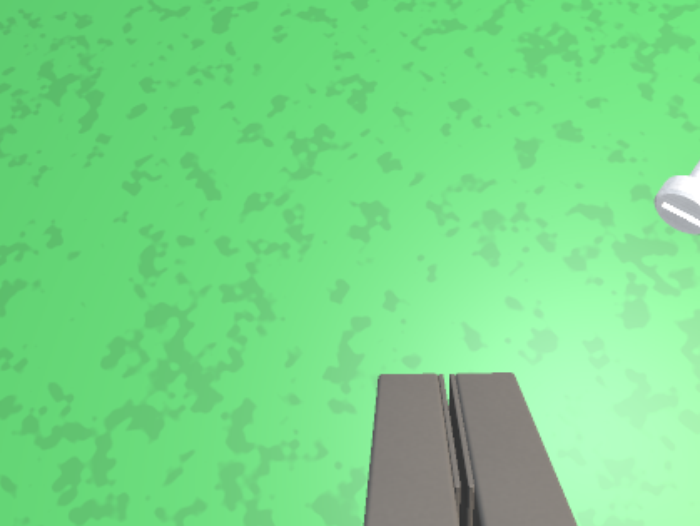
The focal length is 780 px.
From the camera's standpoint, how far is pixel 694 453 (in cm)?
16.7

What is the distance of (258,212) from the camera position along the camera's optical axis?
20.9 centimetres

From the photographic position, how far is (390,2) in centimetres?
24.2

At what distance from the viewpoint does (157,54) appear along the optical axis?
242 millimetres

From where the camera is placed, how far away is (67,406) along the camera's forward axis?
0.188 metres

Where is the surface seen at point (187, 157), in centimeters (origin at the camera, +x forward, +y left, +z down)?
(22.0, 4.6, -3.0)

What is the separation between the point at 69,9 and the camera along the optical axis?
25.6 cm

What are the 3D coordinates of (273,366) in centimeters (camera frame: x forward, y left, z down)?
(18.7, 1.8, 2.5)

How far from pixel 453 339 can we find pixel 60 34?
6.46 inches

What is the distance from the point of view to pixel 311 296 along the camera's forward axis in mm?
195

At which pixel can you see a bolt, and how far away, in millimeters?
[699,191], 180 millimeters

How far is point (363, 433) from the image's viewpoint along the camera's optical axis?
17.7cm
